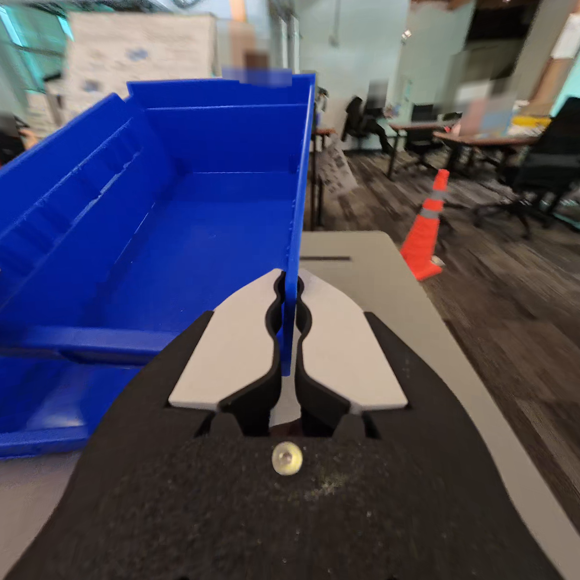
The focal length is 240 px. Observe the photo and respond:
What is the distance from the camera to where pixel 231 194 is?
1.004 ft

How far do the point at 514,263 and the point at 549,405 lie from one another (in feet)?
4.230

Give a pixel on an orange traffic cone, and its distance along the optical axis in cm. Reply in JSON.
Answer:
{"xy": [426, 226], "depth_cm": 163.4}

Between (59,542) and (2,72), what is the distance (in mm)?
7348

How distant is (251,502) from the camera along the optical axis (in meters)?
0.043

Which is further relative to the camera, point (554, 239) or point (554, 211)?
point (554, 211)

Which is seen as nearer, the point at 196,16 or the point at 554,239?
the point at 196,16

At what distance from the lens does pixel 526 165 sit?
2.009 metres

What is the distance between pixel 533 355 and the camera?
1.234m

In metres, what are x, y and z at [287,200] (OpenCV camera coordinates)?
(-0.003, -0.107, 0.292)

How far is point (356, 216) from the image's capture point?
2.775 m

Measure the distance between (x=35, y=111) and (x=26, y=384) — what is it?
147.56 inches

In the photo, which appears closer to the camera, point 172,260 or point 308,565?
point 308,565

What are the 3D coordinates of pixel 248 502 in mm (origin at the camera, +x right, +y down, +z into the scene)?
(-7, 38, 43)

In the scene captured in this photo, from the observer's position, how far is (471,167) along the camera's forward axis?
4.194 metres

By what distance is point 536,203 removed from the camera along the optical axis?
245.8 centimetres

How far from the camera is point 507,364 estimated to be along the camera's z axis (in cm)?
119.8

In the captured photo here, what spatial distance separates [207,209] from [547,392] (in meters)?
1.563
